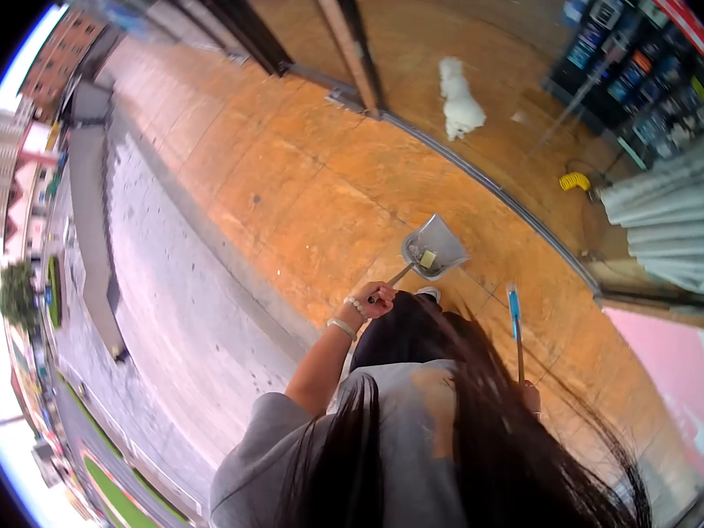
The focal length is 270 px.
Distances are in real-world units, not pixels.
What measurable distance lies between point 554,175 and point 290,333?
6.171ft

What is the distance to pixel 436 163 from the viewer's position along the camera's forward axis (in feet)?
4.486

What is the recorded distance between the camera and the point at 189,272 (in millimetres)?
2109

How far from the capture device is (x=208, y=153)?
182.5 centimetres

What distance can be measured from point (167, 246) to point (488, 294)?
2879mm

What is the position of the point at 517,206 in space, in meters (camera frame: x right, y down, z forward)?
(0.896, -0.324, 1.260)

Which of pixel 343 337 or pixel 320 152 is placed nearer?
pixel 343 337

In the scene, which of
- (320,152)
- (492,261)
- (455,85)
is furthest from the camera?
(320,152)

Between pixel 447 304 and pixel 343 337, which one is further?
pixel 447 304

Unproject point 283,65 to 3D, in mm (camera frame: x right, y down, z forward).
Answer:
(-525, -1448, 1542)

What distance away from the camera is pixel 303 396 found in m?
0.397

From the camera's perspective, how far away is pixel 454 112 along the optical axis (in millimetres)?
1033

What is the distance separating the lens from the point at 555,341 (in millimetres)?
1189

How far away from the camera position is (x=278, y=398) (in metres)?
0.266

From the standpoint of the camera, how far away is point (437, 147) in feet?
4.528

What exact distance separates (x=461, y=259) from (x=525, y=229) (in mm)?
422

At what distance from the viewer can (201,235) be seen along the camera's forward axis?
1.870 meters

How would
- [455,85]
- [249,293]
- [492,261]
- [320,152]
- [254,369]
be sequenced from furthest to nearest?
[254,369] > [249,293] > [320,152] > [492,261] > [455,85]

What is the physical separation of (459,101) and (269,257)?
1.341m

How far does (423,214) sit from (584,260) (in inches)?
38.48

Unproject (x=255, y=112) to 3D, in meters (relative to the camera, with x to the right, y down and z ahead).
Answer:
(-0.731, -1.128, 1.700)

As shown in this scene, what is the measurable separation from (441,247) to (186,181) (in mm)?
2009
